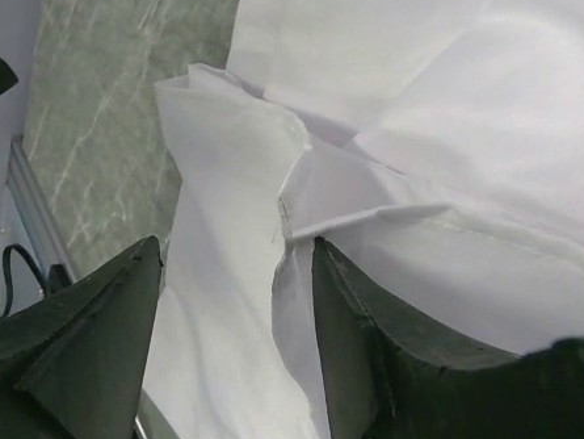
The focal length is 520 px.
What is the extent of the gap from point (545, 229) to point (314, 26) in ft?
0.374

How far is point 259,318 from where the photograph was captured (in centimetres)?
22.9

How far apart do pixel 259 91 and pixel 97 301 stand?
0.160 meters

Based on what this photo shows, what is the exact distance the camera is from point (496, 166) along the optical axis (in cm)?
14.4

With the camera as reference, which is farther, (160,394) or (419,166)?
(160,394)

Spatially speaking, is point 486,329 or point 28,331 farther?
point 486,329

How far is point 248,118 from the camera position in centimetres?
20.6

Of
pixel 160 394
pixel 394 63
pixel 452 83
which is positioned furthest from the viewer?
pixel 160 394

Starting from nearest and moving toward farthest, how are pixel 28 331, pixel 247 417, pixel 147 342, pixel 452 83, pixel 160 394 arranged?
pixel 28 331
pixel 147 342
pixel 452 83
pixel 247 417
pixel 160 394

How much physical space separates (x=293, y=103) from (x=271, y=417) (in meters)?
0.135

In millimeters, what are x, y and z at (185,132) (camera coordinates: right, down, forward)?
(-49, -40, 234)

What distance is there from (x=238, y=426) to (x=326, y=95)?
155mm

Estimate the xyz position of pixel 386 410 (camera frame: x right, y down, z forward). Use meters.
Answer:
(0.012, 0.024, 0.067)

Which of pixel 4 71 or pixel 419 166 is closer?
pixel 419 166

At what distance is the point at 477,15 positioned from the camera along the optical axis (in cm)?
15.8

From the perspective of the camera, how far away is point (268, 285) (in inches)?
8.67

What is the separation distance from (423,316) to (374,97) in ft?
0.360

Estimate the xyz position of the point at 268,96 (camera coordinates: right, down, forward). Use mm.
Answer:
(-10, -52, 216)

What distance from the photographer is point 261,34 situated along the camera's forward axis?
232 mm

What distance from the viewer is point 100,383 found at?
0.092m

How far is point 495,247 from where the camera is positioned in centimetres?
14.3

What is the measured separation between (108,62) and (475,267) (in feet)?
1.091

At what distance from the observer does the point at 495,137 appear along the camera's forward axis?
145 millimetres
